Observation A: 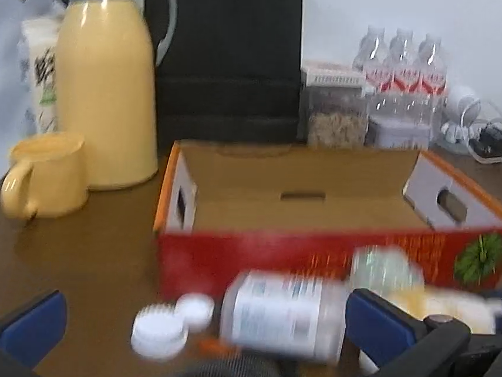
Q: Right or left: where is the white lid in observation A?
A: left
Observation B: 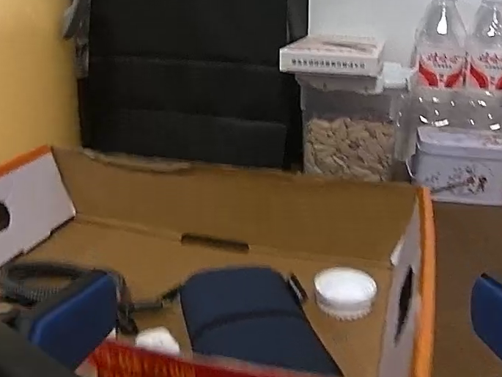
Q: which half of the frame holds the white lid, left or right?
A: right
